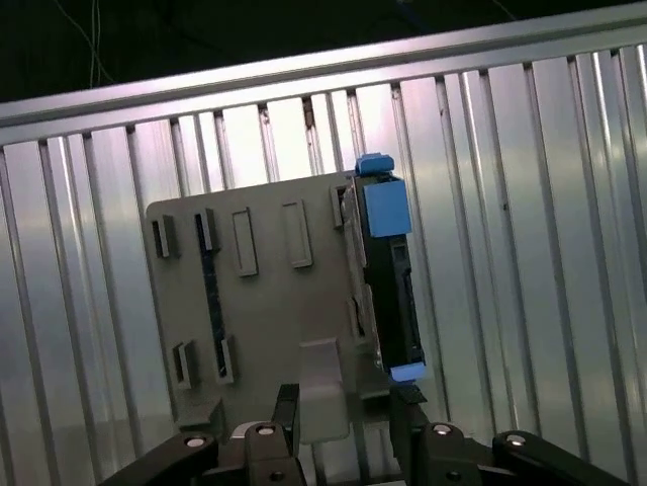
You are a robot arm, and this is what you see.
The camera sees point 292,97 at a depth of 14 inches.
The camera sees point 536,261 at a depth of 14 inches.
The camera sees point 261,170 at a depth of 14 inches.
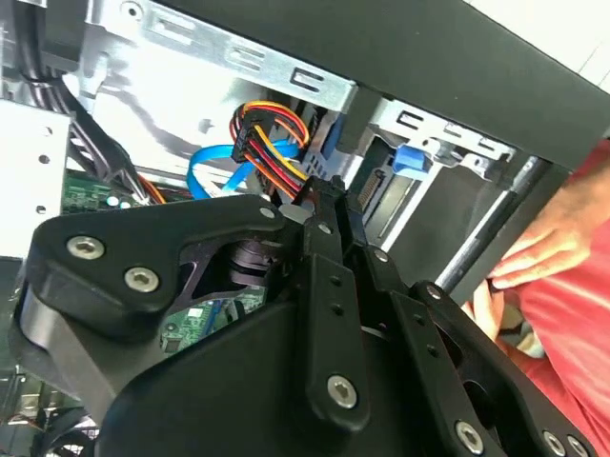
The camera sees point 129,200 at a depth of 12 inches.
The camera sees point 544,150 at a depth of 7 inches.
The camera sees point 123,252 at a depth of 3 inches.
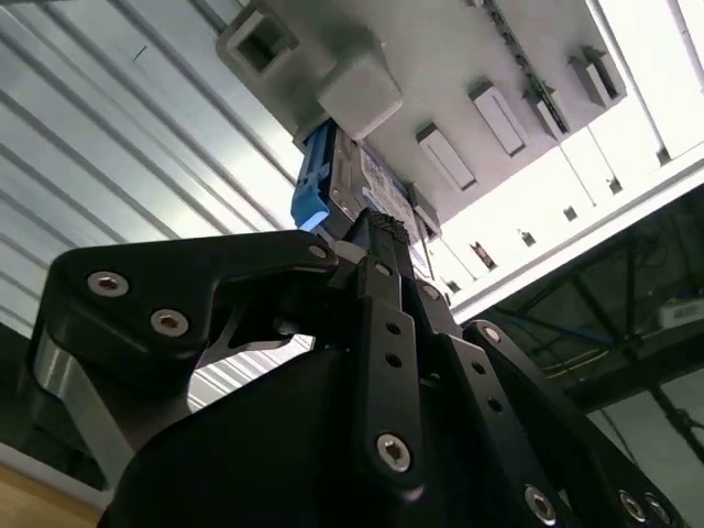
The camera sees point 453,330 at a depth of 4 inches.
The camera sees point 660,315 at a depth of 59 inches.
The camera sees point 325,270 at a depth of 4 inches.
